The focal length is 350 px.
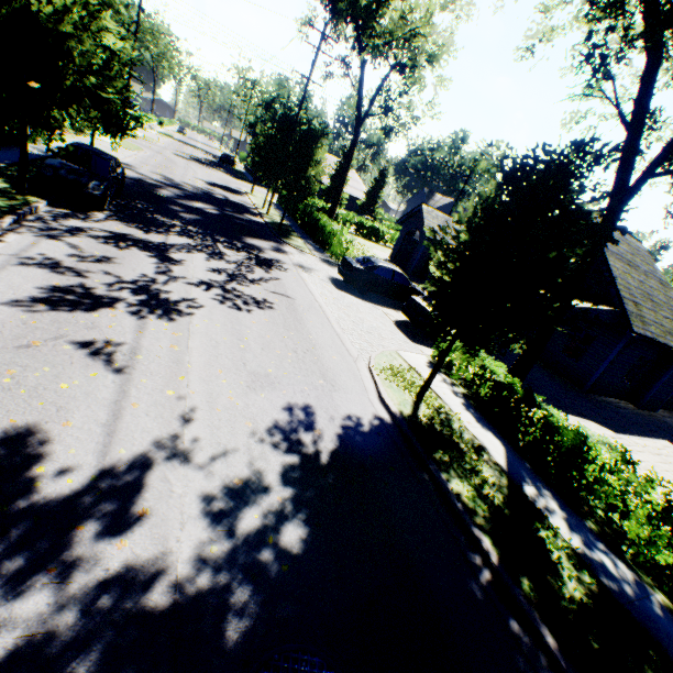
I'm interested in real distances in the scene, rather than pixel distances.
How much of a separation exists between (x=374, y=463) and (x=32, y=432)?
16.3 ft

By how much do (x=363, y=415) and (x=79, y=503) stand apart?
16.6 feet

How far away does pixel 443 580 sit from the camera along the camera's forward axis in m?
4.77

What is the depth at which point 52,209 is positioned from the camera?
10988mm

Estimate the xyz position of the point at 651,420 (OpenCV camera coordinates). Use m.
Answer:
(15.48, 4.14, 17.29)

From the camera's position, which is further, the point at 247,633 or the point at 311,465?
the point at 311,465

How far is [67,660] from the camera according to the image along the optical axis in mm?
2763

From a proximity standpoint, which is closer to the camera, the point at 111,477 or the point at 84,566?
the point at 84,566

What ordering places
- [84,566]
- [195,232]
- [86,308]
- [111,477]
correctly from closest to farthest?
[84,566], [111,477], [86,308], [195,232]

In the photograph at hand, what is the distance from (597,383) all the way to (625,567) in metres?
13.1

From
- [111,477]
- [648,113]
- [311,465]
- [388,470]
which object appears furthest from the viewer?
[648,113]

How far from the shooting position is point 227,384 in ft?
21.9

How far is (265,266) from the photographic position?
14518 mm

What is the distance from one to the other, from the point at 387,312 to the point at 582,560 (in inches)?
433

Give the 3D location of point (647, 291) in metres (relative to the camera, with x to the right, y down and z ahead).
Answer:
(15.90, -2.27, 18.03)

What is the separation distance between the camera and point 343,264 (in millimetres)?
16935

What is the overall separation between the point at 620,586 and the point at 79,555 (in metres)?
7.91

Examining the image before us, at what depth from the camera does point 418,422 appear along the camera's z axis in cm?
799

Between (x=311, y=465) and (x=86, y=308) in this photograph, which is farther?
(x=86, y=308)

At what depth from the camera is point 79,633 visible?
9.58ft

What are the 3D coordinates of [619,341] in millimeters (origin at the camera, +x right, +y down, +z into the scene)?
(12945, 235, 16097)

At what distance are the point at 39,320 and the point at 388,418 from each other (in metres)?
6.96

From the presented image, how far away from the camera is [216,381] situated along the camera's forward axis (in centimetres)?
661
